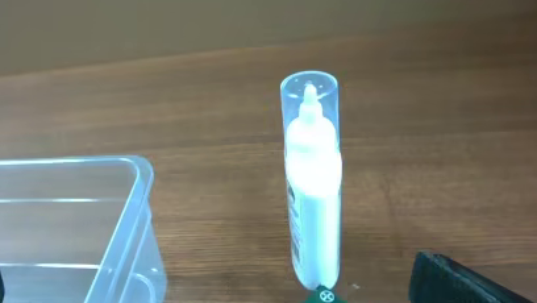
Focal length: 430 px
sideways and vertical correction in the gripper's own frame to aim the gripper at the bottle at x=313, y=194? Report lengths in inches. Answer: right: 2 inches, down: 2 inches
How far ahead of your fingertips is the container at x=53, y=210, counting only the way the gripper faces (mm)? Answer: 170 millimeters
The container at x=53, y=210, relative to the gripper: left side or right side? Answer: left
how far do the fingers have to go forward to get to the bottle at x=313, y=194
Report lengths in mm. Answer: 110 millimeters
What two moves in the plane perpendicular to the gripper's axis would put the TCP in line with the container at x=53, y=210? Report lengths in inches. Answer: left: 5 inches, down: 4 inches
